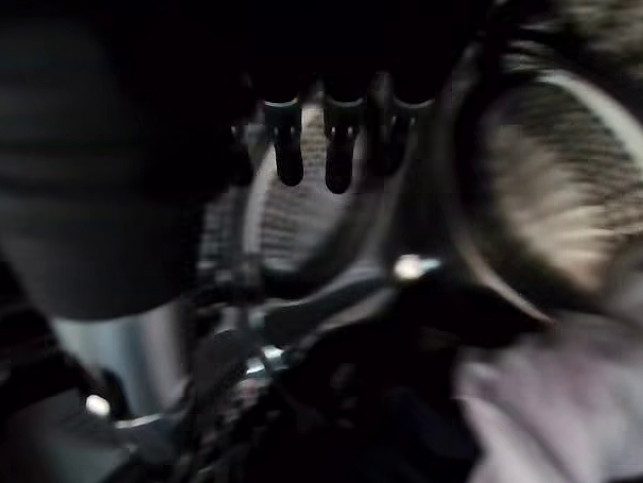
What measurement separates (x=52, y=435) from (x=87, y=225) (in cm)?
19.8

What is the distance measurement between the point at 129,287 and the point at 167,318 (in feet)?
0.04

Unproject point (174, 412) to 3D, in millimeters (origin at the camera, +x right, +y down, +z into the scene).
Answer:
(-42, 49, 91)

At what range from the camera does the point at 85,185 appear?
0.06 m

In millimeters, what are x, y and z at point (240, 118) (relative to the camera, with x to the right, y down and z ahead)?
(-18, -27, 74)

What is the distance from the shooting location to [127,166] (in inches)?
2.43

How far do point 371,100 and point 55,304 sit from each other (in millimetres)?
145

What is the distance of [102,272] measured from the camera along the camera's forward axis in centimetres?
6.5

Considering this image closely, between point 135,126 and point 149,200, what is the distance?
1.4cm

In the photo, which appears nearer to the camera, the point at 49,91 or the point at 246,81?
the point at 49,91

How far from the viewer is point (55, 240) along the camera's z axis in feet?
0.21

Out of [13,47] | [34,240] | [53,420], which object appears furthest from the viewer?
[53,420]

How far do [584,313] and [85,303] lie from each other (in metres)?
0.25

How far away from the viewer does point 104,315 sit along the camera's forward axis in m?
0.07

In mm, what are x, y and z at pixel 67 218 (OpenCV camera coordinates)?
(-48, -4, 62)

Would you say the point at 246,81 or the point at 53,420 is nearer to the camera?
the point at 246,81

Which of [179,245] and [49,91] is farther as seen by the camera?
[179,245]

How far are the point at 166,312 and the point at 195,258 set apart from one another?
0.050 feet

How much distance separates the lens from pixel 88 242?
6.5 centimetres

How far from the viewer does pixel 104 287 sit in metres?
0.07

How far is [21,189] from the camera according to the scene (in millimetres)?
57

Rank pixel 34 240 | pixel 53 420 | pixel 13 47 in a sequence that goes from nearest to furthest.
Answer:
pixel 13 47 < pixel 34 240 < pixel 53 420

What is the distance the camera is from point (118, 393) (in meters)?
0.08
